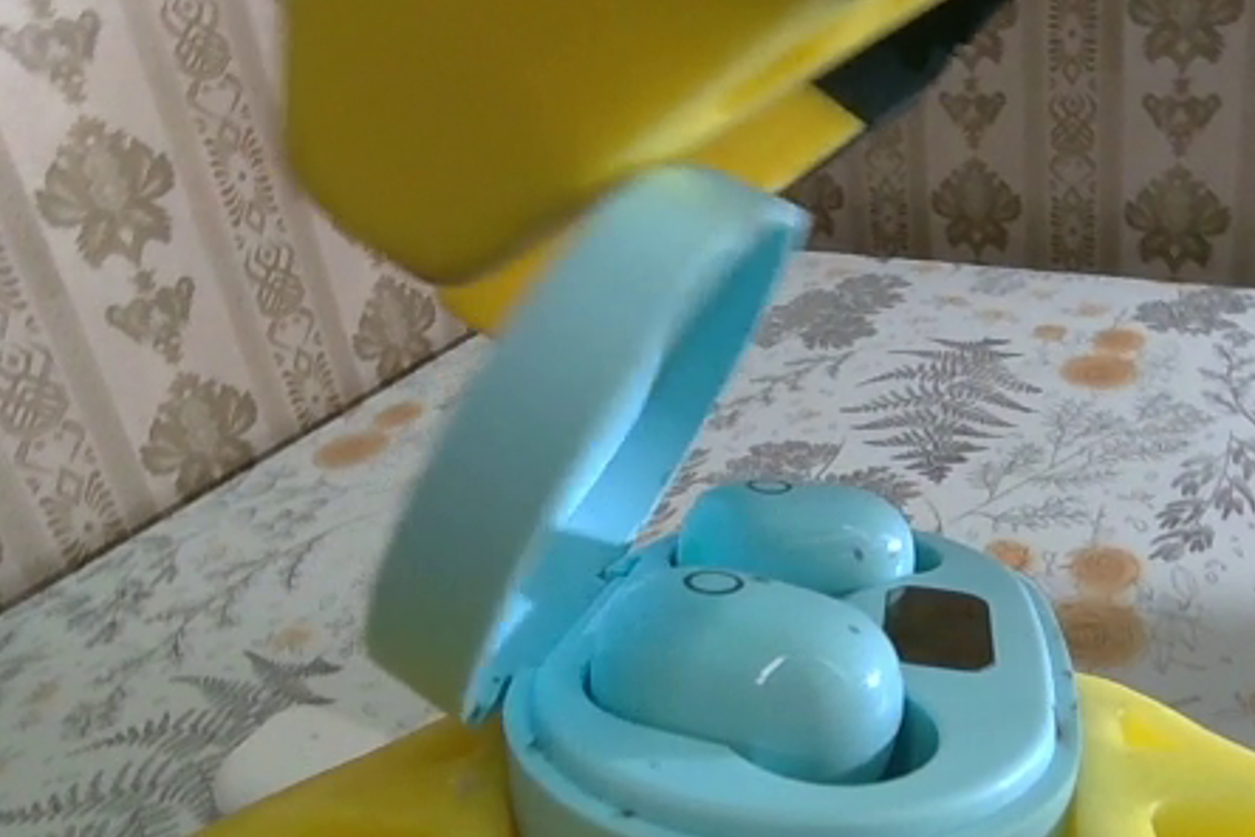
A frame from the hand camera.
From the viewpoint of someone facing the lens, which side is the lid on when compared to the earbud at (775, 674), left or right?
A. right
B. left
A. right
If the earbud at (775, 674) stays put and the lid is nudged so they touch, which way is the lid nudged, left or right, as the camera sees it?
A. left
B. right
B. right
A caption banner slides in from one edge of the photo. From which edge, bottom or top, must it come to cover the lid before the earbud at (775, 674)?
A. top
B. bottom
A. top
